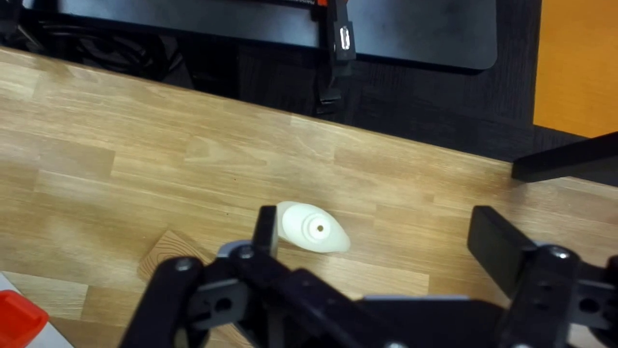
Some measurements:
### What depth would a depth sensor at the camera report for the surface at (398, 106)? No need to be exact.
45 inches.

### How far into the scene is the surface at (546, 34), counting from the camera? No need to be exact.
50 inches.

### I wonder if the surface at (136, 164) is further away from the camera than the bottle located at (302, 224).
Yes.

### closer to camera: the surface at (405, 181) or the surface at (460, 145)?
The surface at (405, 181).

